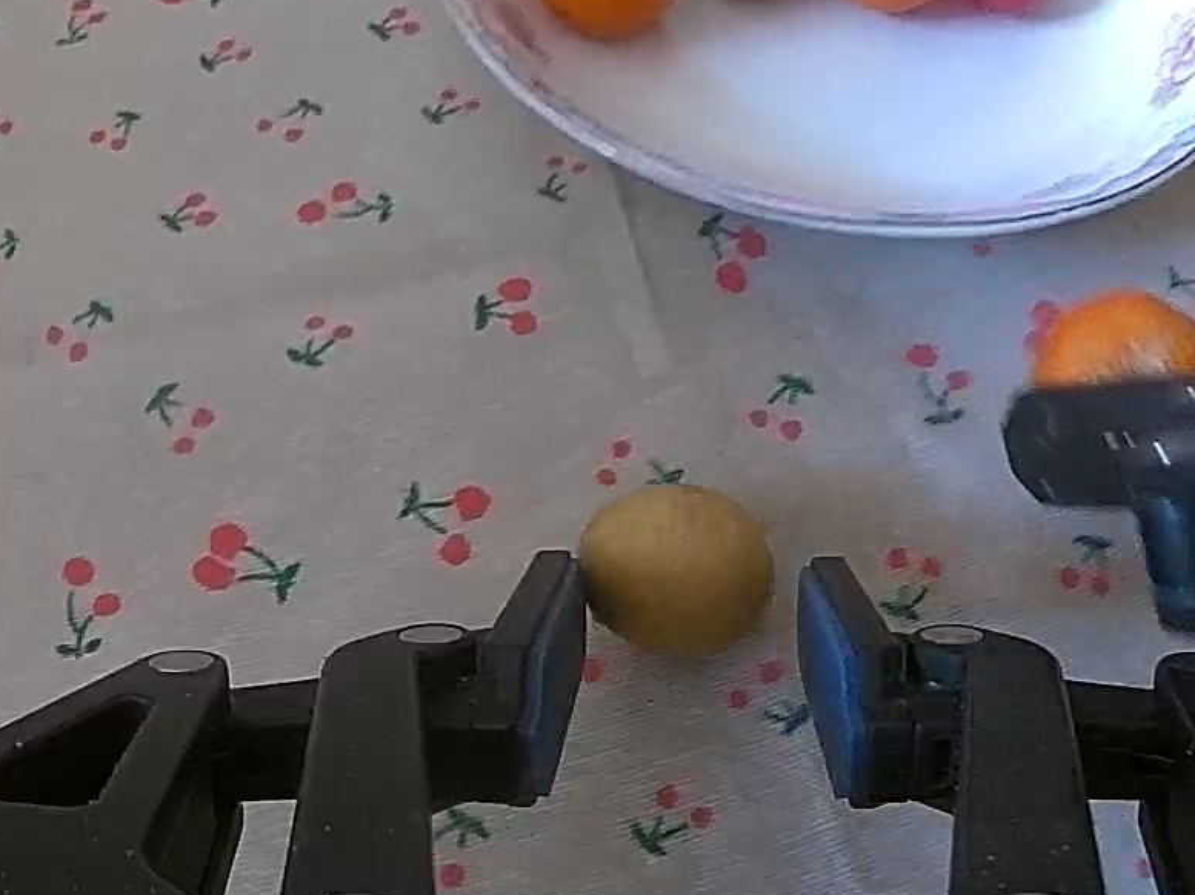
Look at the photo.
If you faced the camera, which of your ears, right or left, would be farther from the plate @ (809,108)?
right
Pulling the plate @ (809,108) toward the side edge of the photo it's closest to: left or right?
right
